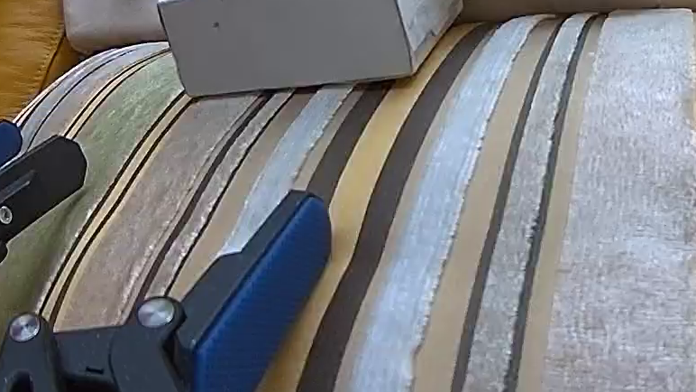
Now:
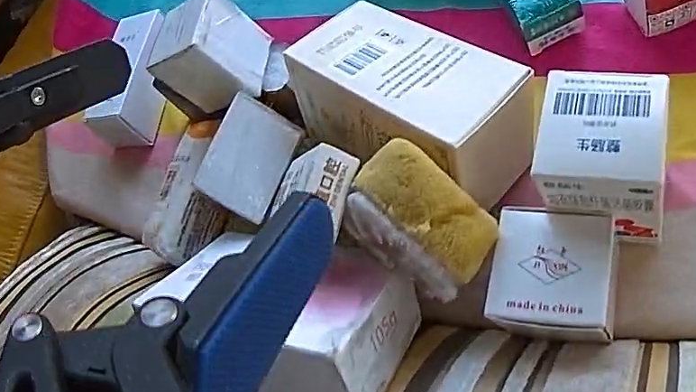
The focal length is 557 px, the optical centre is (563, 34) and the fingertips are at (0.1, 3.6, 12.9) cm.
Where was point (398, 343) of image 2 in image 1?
[444, 6]
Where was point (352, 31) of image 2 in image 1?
out of view
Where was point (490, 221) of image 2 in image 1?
out of view
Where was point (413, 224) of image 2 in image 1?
out of view
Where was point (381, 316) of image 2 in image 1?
out of view
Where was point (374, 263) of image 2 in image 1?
out of view
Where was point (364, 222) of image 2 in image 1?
out of view
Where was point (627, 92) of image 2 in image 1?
out of view
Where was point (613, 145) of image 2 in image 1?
out of view
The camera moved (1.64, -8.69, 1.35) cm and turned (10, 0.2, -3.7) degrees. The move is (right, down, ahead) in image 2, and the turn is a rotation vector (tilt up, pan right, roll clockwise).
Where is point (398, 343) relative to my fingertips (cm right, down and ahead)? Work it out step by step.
Match in image 1: (444, 6)
Lens distortion: too large to triangulate
Estimated depth ≈ 16.2 cm
Right of the camera ≈ -5.6 cm
Down from the camera ≈ 10.5 cm
Offset = (right, down, depth) - fingertips = (-5.6, 10.5, 16.2) - (0.1, 3.6, 12.9) = (-5.7, 6.9, 3.3) cm
If I closed now, would that point be between the fingertips? no
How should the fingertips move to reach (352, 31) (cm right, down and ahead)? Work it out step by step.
Match in image 1: out of view, so can't triangulate
Estimated depth ≈ 22.7 cm
Right of the camera ≈ -9.0 cm
Down from the camera ≈ -0.1 cm
Offset = (right, down, depth) - fingertips = (-9.0, -0.1, 22.7) - (0.1, 3.6, 12.9) = (-9.1, -3.7, 9.8) cm
If I closed now, would that point be between the fingertips? no
